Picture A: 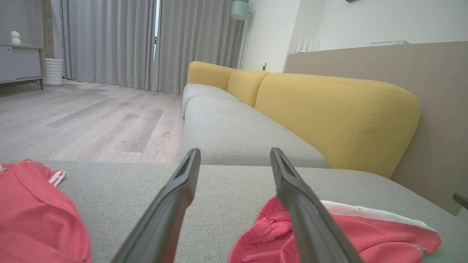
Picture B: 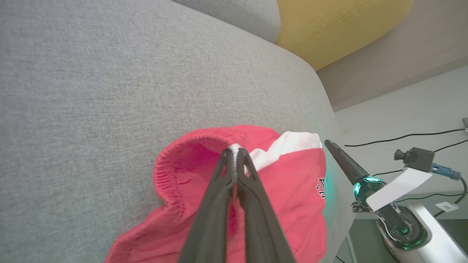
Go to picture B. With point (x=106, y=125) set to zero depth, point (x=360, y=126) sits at 80.9 cm.
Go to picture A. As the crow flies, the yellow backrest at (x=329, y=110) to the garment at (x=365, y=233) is 69.0 cm.
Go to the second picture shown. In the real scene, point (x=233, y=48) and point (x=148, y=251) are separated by 32.0 cm, point to point.
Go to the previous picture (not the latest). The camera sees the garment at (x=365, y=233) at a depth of 23.8 cm.
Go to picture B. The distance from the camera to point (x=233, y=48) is 32.1 cm.
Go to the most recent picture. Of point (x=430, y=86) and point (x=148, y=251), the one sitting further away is point (x=430, y=86).
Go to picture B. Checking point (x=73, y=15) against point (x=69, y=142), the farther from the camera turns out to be point (x=73, y=15).
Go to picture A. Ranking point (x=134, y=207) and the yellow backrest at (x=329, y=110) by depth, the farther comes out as the yellow backrest at (x=329, y=110).
